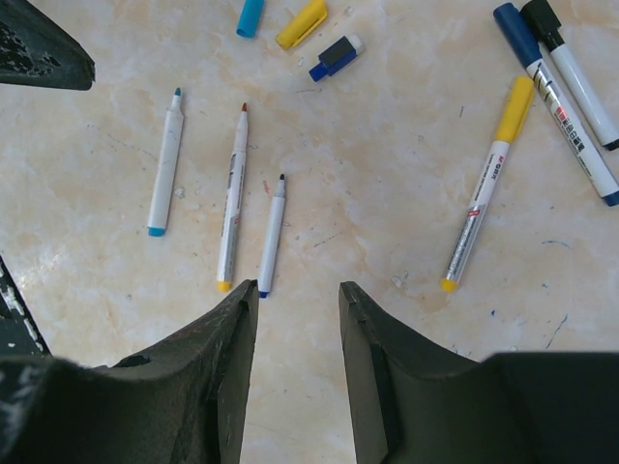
Say the depth of the spot at (260, 153). (Unit: millimeters) Answer: 273 millimetres.
Find out if the spot at (466, 154) is farther than 570 millimetres from the camera Answer: No.
Need depth of the spot at (58, 274) from the camera. (Unit: millimeters) Answer: 303 millimetres.
Distance of the spot at (162, 327) from camera < 200 millimetres? Answer: No.
Calculate the distance from the spot at (278, 420) to the spot at (162, 327). (Unit: millimeters) Answer: 110 millimetres.
How far off is the spot at (58, 274) from the spot at (221, 17) (millimeters)? Answer: 238 millimetres.
